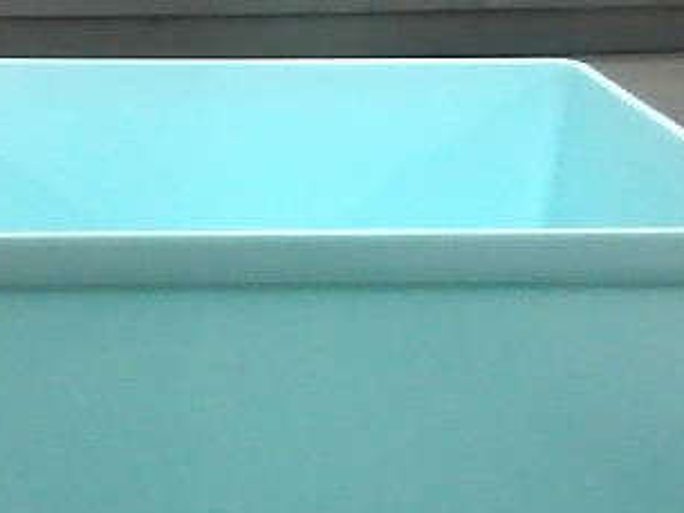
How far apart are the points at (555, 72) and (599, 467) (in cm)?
24.4
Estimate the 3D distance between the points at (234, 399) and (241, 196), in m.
0.227
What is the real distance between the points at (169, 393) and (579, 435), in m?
0.109
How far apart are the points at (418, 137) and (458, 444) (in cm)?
23.2
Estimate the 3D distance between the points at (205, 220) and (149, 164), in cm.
3.6
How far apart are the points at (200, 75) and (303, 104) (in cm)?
4.7
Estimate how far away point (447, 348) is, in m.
0.281
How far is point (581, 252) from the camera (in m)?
0.267
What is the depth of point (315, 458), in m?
0.297
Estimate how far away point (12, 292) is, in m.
0.275
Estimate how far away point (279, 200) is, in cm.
50.2
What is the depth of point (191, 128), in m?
0.491
